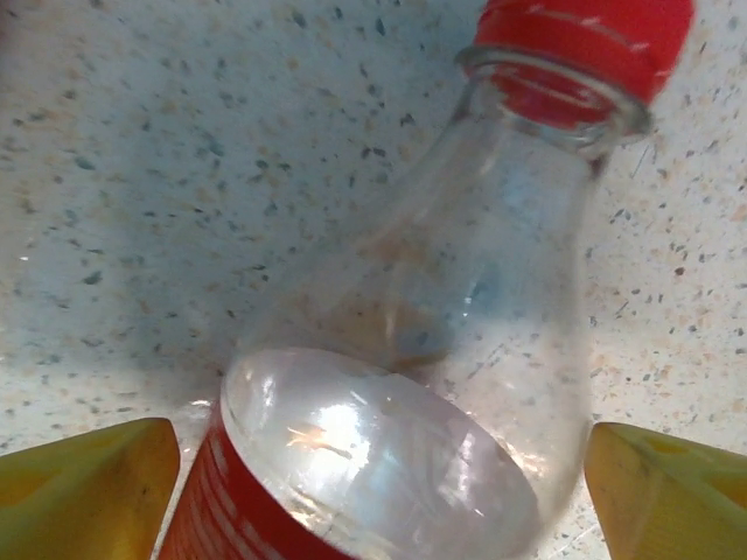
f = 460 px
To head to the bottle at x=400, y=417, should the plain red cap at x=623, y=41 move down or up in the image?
down
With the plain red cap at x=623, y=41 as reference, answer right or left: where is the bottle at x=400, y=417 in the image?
left
